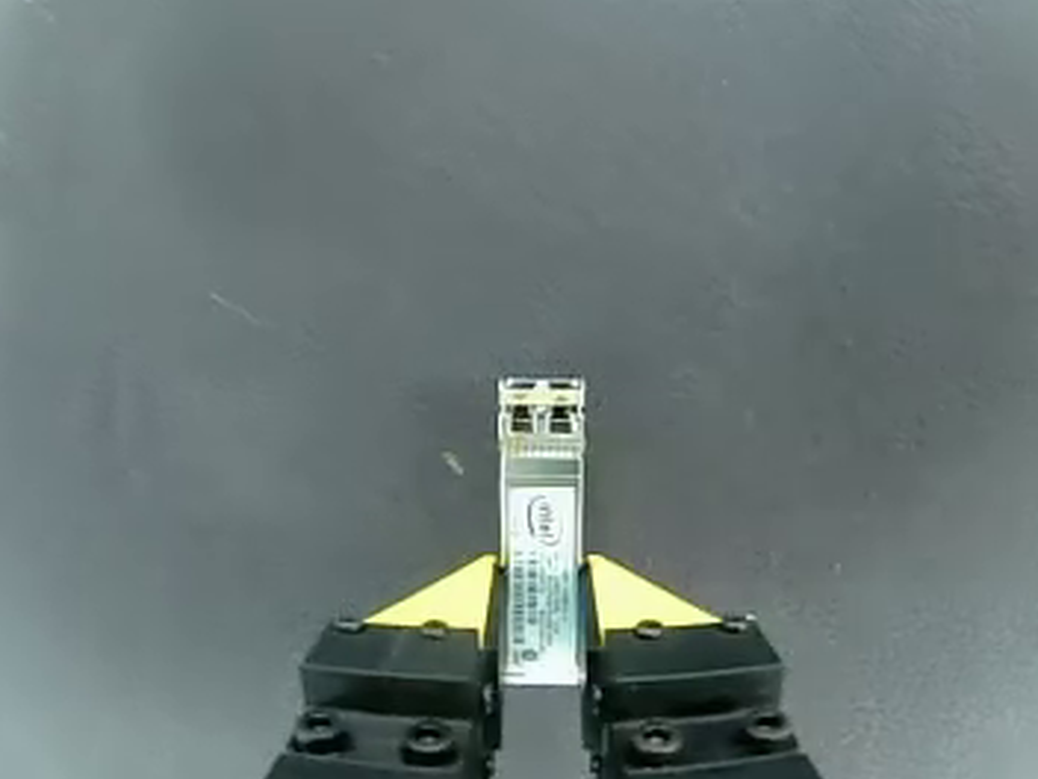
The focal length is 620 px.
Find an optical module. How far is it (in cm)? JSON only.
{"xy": [541, 497], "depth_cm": 10.4}
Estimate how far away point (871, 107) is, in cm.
11.0
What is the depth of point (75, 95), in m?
0.138
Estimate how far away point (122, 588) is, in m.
0.125
